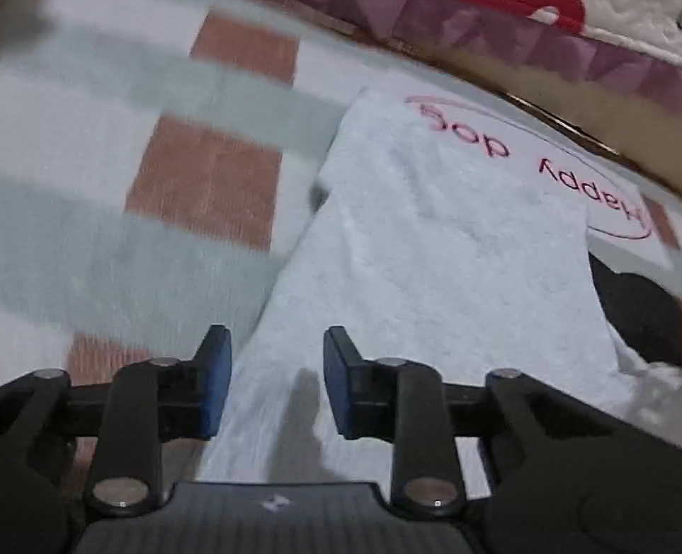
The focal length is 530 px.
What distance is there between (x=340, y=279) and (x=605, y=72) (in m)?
0.34

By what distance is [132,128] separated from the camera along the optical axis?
25.2 cm

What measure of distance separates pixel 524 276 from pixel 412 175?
0.09 metres

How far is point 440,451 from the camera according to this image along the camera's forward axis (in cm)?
7.7

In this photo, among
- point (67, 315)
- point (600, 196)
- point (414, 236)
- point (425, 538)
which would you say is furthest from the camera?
point (600, 196)

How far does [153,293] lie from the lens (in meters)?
0.21

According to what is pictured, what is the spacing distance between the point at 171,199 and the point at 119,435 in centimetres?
17.8

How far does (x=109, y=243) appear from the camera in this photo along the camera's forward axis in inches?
8.26

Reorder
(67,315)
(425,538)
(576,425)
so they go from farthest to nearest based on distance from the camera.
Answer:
(67,315), (576,425), (425,538)

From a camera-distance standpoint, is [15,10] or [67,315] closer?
[67,315]

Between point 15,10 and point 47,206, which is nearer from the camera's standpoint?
point 47,206

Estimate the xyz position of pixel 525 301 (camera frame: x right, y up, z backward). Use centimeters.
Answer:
(9.8, -1.4, -27.0)

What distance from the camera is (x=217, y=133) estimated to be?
0.890ft

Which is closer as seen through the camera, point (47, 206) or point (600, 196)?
point (47, 206)

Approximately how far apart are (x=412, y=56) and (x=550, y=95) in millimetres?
132

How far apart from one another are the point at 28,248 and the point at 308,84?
0.21 metres

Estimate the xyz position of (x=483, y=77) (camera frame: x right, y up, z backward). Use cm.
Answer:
(12.3, 16.4, -41.3)

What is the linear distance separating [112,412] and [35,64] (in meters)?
0.26

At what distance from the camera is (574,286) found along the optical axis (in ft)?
0.96

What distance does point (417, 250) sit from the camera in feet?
0.86

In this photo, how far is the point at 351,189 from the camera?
0.889 feet

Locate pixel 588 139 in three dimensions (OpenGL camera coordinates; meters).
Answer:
(0.236, 0.123, -0.450)

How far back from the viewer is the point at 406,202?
27.9cm
